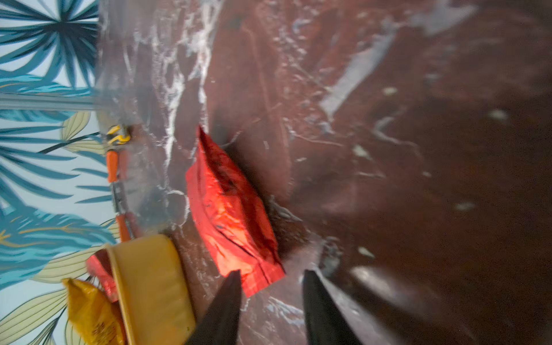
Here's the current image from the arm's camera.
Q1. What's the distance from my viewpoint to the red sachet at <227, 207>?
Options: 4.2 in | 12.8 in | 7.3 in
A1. 4.2 in

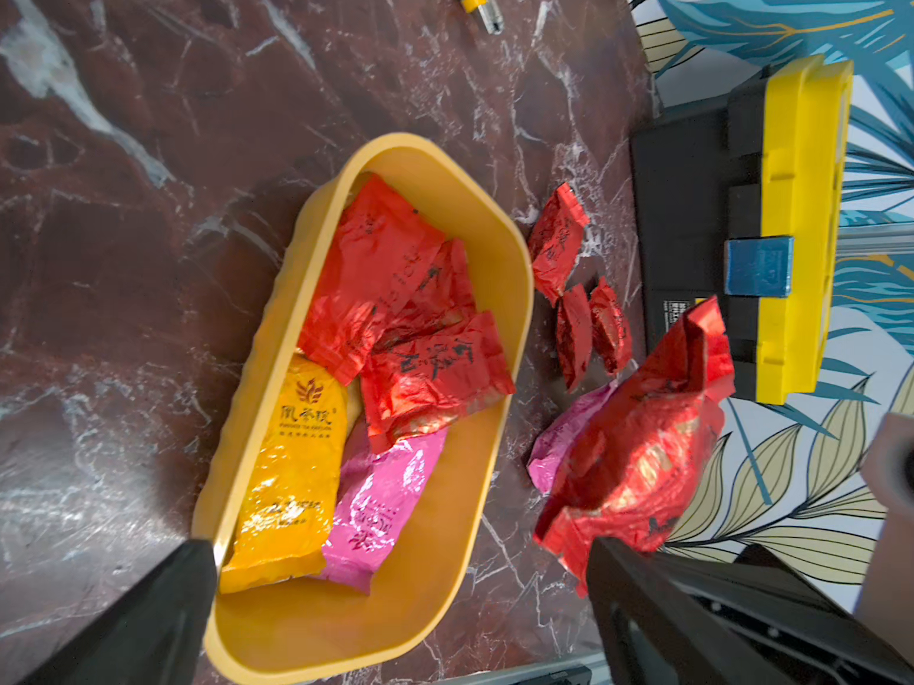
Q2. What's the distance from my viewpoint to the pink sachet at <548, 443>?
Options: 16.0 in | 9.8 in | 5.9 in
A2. 16.0 in

